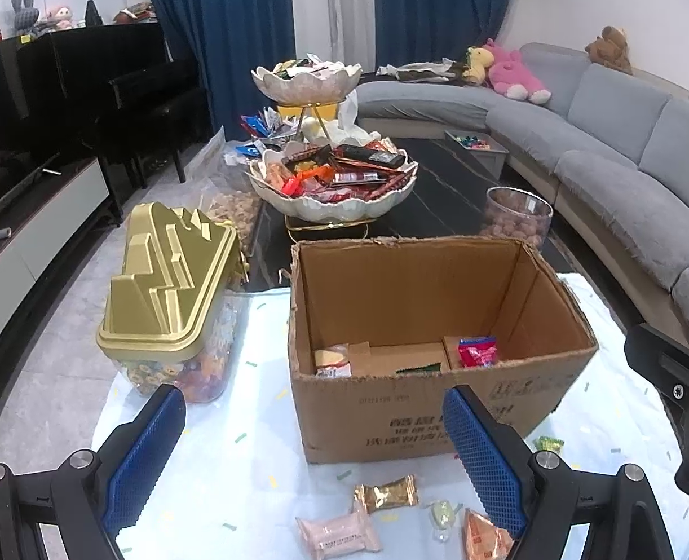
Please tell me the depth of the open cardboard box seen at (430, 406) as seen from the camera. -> 22.6 cm.
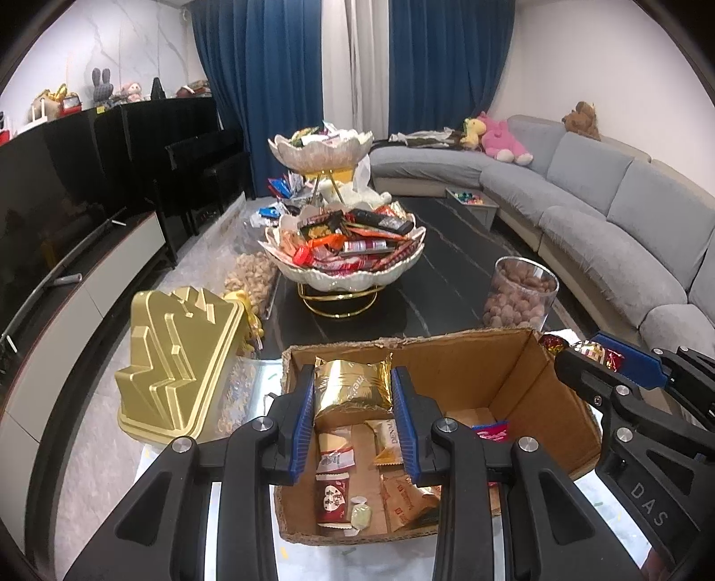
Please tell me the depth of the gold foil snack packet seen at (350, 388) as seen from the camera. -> 10.4 cm.
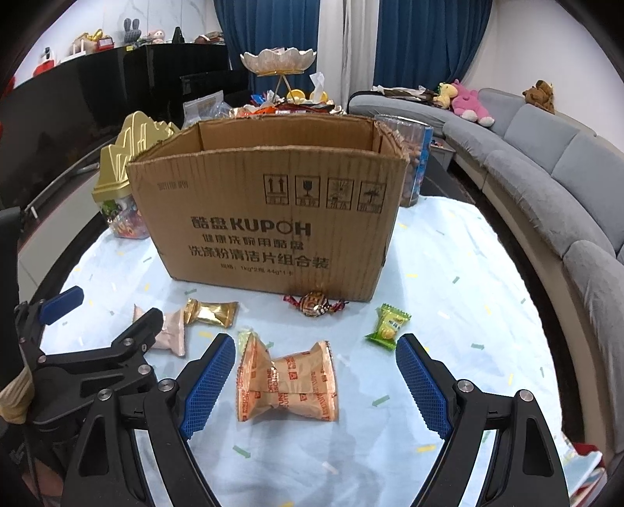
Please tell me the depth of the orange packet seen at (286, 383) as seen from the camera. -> 15.0 cm.
